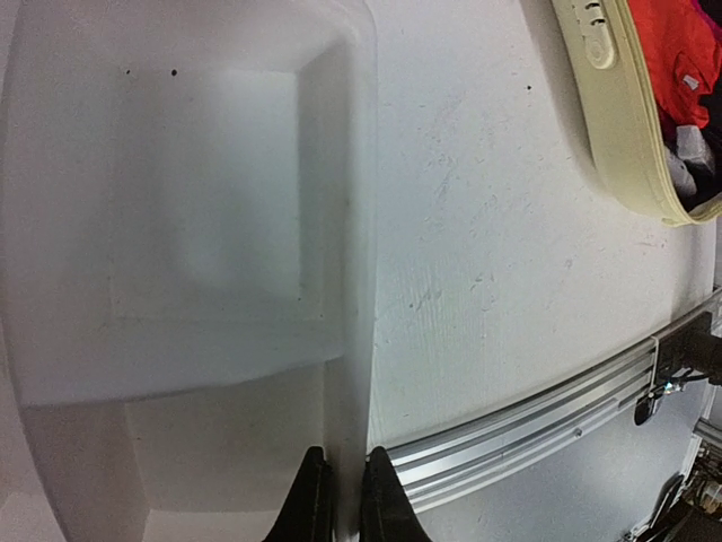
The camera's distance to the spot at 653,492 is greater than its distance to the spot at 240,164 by 28 centimeters.
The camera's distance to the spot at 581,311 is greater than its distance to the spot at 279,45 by 12 centimeters.
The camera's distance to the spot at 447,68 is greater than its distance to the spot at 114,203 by 6 centimeters.
